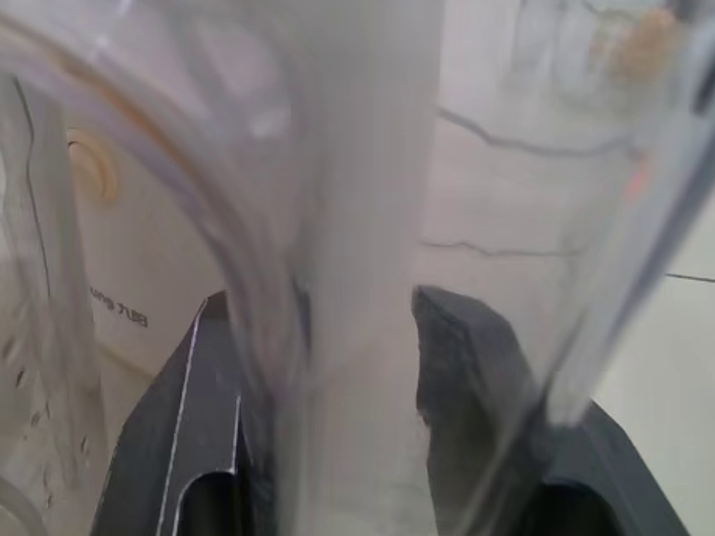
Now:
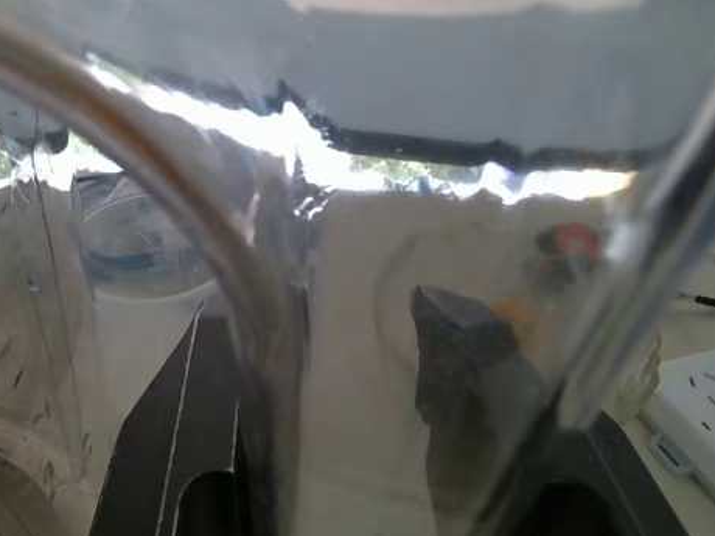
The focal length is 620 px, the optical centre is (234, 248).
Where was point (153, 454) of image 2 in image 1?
on the gripper
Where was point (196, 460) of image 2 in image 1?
on the gripper
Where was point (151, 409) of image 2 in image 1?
on the gripper
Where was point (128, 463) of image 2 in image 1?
on the gripper
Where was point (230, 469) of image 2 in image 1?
on the gripper
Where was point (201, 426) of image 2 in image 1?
on the gripper
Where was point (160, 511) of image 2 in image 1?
on the gripper
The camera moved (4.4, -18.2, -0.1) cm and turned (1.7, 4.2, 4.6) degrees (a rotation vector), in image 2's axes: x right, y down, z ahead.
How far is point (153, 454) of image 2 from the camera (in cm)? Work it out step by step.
Same point in image 1: it moves with the camera, so can't triangulate
Depth by eye ~ 6.2 cm
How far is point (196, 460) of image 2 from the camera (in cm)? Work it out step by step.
Same point in image 1: it moves with the camera, so can't triangulate
Depth by eye ~ 6.0 cm
